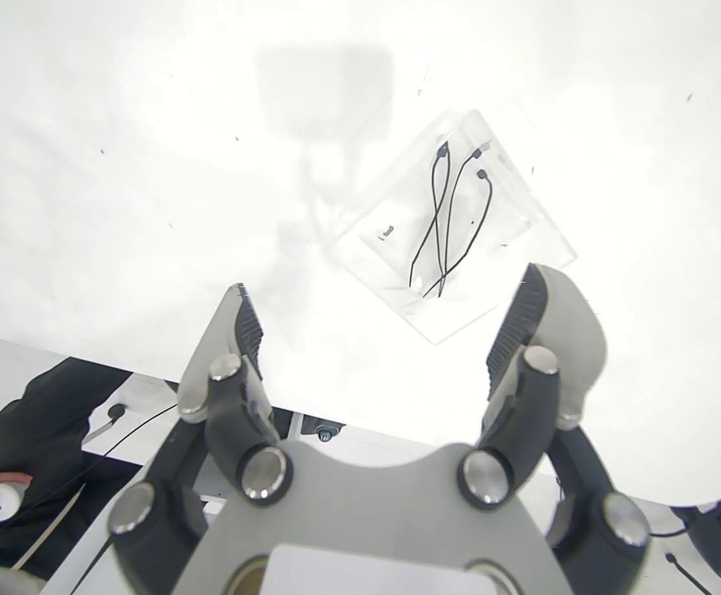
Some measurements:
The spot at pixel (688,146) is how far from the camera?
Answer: 13.8 centimeters
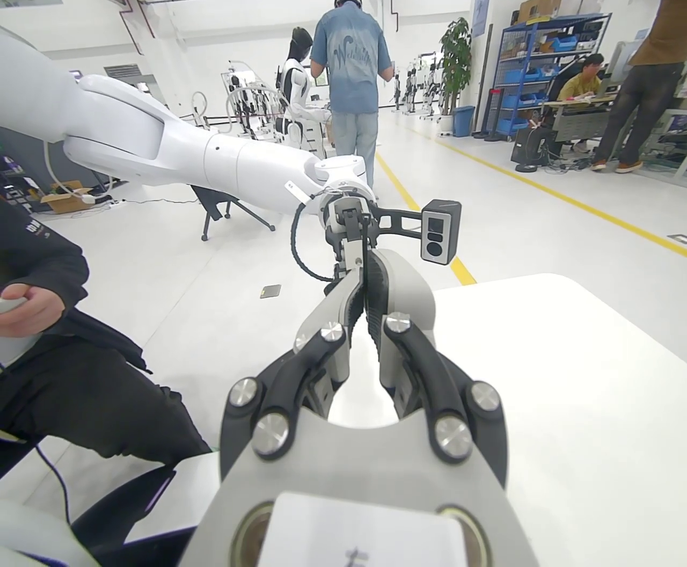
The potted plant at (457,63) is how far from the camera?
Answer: 421.6 centimeters
